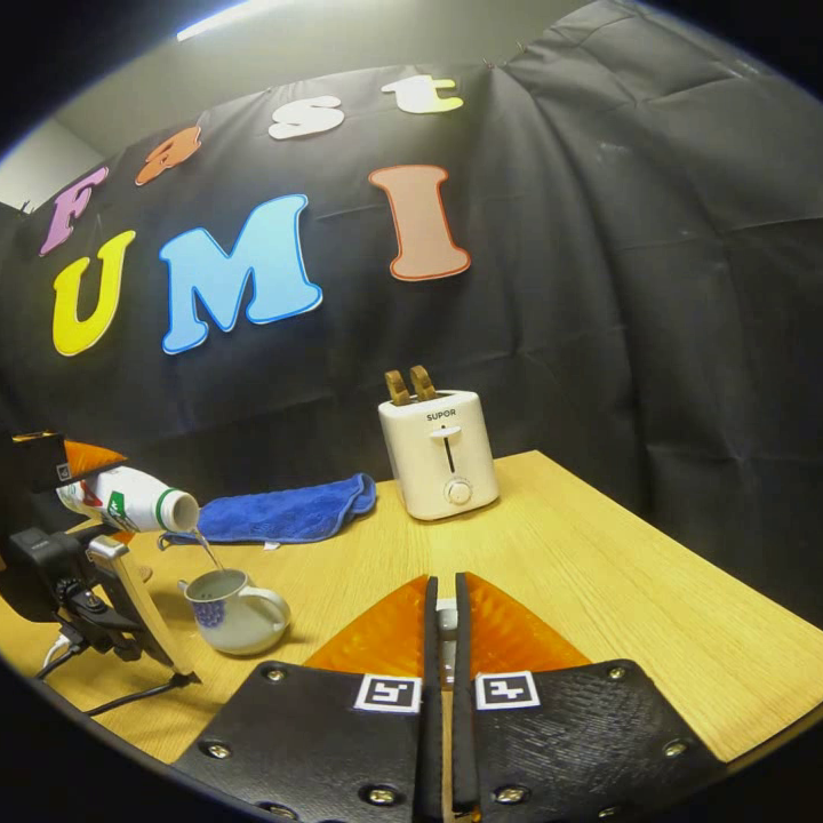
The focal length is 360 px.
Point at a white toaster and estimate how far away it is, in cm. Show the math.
Location: (436, 432)
Edge pixels: (392, 464), (488, 443)
Size in pixels = √((488 - 392)² + (464 - 443)²) = 98 px
True size ≈ 12.4 cm
Distance = focal length × true size / size in pixels = 360 × 12.4 / 98 = 45.6 cm
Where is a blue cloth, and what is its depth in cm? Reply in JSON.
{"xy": [298, 516], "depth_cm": 47.1}
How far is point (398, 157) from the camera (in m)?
0.62
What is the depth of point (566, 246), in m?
0.60
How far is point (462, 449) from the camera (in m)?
0.44
